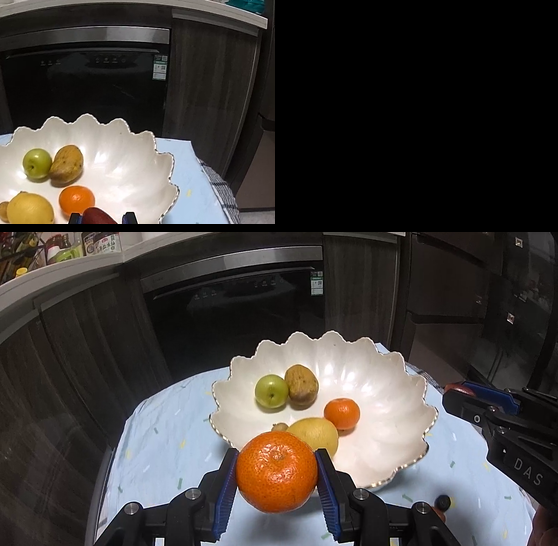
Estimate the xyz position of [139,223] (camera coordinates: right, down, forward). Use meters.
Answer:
(0.006, 0.133, 0.232)

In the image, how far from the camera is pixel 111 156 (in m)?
0.356

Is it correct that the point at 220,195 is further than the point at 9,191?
Yes

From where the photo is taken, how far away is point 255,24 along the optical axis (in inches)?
23.87

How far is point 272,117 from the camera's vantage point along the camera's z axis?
2.223ft

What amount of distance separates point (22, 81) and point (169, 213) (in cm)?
67.9

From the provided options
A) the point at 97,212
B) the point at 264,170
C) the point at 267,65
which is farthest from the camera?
the point at 264,170

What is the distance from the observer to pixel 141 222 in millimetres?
232

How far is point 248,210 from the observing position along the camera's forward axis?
2.834 feet

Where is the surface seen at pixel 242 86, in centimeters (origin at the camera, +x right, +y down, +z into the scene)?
(39.4, -11.3, 73.4)

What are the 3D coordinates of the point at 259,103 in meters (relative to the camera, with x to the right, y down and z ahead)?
(0.453, -0.056, 0.703)

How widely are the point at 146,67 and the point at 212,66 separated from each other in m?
0.232

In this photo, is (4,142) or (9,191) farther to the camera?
(4,142)

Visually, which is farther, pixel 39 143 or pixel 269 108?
pixel 269 108

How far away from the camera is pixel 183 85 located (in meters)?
0.733

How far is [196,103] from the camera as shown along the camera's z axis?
2.500 ft

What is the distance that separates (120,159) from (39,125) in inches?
21.96

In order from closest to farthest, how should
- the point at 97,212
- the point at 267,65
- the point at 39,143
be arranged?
1. the point at 97,212
2. the point at 39,143
3. the point at 267,65

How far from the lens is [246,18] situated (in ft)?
1.964

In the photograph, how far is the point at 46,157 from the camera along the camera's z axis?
300 millimetres

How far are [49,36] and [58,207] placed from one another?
0.572 meters

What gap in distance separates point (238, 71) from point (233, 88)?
6.9 cm

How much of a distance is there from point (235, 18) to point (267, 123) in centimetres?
37.6
